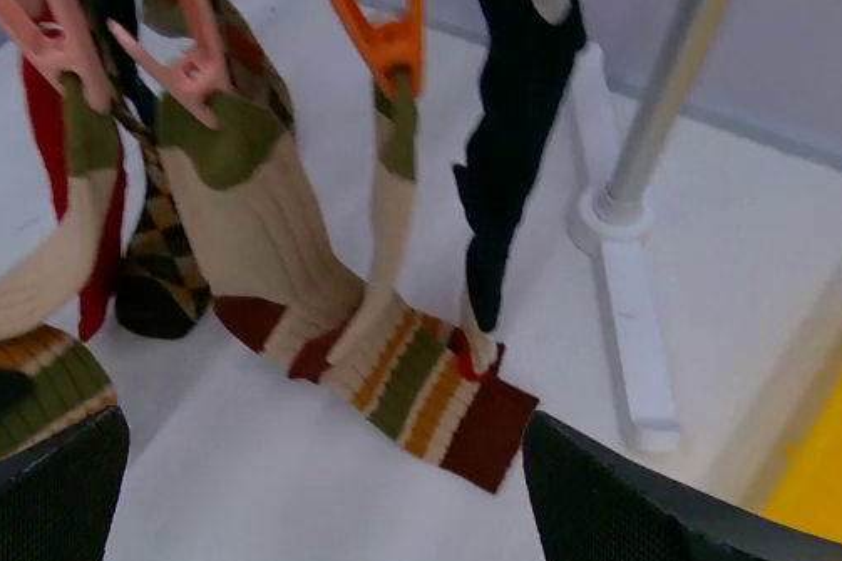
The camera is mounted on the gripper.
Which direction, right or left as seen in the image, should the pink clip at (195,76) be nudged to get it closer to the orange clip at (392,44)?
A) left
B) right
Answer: B
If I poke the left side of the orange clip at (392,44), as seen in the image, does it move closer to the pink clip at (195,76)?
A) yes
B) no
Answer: B
